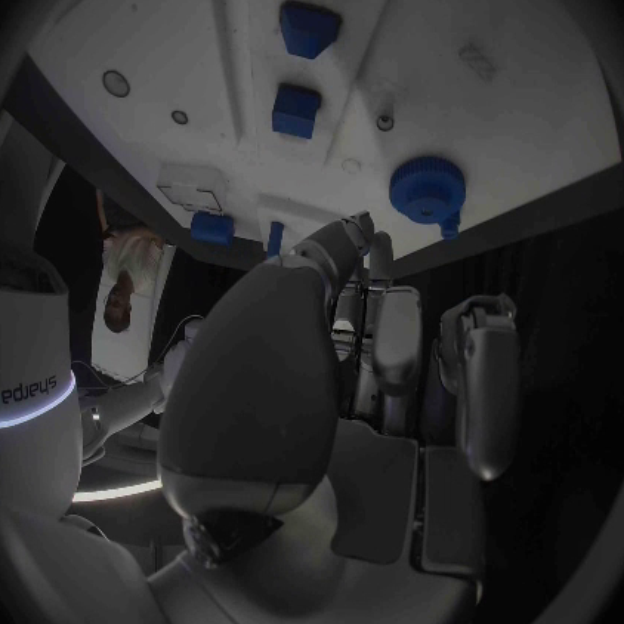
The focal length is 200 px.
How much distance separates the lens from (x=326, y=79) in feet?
0.227

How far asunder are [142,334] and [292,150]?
5.440 ft

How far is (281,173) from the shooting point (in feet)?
0.517

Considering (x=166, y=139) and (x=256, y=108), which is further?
(x=166, y=139)

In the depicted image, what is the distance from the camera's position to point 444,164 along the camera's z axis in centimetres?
10.2

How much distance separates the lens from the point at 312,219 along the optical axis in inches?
8.01

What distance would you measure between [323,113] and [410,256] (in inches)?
9.32

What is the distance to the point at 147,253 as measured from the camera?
991 millimetres

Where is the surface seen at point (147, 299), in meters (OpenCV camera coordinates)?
(-1.221, -0.060, 1.191)

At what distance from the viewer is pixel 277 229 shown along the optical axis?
218mm

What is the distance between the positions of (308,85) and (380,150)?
0.063 metres

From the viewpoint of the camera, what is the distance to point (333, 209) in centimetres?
20.0

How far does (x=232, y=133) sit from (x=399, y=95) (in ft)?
0.348

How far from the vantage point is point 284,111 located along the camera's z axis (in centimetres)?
7.6

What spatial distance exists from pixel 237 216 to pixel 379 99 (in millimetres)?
217

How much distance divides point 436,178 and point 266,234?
0.690ft

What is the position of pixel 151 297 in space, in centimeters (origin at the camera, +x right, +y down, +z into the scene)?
(-119.4, -7.0, 121.2)

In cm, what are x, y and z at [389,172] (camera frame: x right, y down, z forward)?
(6.0, -8.5, 13.2)

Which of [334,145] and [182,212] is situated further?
[182,212]

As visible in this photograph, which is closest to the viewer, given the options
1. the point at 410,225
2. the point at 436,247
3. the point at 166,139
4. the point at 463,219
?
the point at 166,139

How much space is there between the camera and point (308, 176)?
0.512 feet

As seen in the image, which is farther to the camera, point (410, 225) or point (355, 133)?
point (410, 225)

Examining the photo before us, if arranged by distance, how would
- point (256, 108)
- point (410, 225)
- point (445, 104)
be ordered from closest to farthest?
point (445, 104) < point (256, 108) < point (410, 225)
